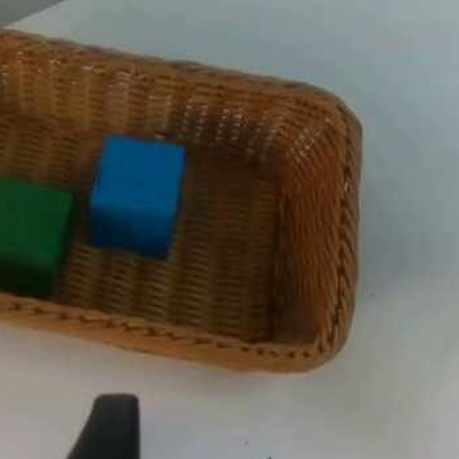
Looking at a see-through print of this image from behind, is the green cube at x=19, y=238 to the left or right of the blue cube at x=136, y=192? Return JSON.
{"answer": "right"}
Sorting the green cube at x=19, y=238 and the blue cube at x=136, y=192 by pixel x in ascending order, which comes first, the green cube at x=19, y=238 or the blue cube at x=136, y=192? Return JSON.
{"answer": "the green cube"}
